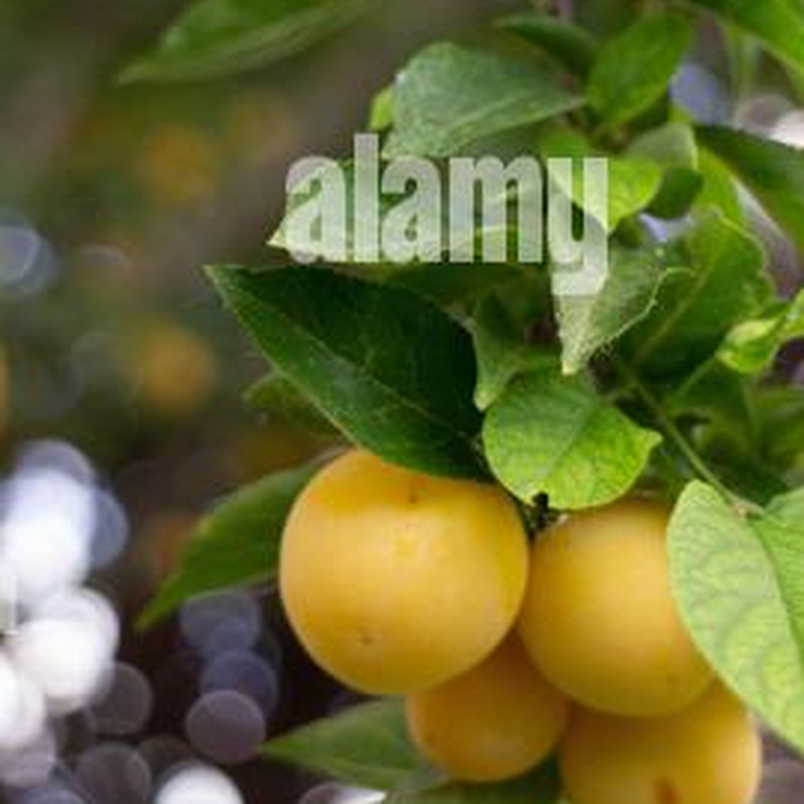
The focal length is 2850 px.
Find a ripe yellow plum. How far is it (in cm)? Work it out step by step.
Pixel: (400, 573)
Edges: (281, 558), (522, 588)
Size in pixels = sqrt((522 - 281)^2 + (588 - 558)^2) = 243 px
Physical size: about 2.9 cm
Distance from the camera = focal length * physical size / size in pixels = 2850 * 2.9 / 243 = 34.0 cm
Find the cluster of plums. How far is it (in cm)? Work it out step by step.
Pixel: (525, 647)
Edges: (299, 498), (751, 796)
Size in pixels = sqrt((751 - 299)^2 + (796 - 498)^2) = 541 px
Physical size: about 6.6 cm
Distance from the camera = focal length * physical size / size in pixels = 2850 * 6.6 / 541 = 34.8 cm
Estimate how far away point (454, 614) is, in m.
0.338
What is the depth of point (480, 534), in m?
0.344
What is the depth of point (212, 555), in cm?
39.1
